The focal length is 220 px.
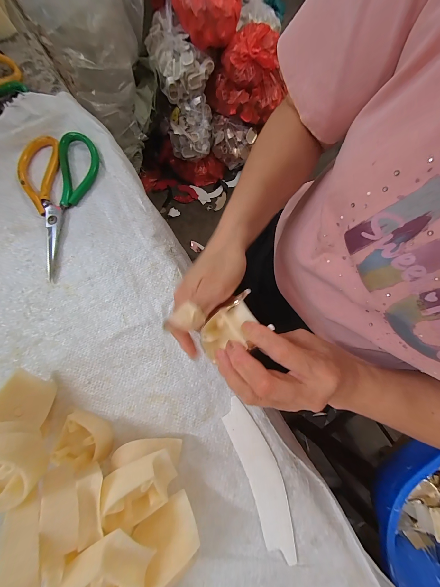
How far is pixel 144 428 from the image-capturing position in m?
0.246

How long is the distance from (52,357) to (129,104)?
89.1 centimetres

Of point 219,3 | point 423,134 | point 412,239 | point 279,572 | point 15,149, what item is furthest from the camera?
point 219,3

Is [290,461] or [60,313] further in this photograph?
[60,313]

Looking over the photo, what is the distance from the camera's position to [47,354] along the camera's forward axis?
10.16 inches

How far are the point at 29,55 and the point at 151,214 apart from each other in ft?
1.032

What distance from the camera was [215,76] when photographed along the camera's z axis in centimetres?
84.4

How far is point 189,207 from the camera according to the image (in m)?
1.059

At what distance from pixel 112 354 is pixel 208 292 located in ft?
0.502

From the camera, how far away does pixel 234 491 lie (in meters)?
0.233

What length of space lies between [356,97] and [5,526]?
42.1cm

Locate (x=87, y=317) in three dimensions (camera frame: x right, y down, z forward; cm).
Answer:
(-15.8, 2.8, 26.7)

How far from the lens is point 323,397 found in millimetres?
164

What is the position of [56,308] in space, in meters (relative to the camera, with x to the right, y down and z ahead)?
(-0.197, 0.018, 0.268)

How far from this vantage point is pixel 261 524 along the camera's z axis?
0.225 metres

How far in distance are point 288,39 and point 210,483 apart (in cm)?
44.4

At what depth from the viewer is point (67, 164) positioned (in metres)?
0.292

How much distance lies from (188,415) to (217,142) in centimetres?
103.6

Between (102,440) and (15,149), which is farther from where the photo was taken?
(15,149)

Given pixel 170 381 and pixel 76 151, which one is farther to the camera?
pixel 76 151

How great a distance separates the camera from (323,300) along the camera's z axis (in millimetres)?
250

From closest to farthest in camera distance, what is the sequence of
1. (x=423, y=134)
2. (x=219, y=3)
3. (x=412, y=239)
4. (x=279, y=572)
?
(x=423, y=134) → (x=412, y=239) → (x=279, y=572) → (x=219, y=3)

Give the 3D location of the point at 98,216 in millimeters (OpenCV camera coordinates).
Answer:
(-158, -100, 289)
